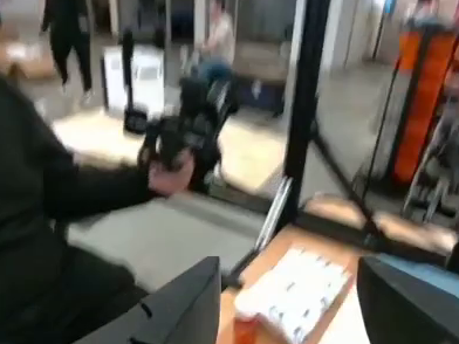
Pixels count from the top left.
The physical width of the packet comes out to 10.6 centimeters.
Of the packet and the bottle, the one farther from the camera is the packet.
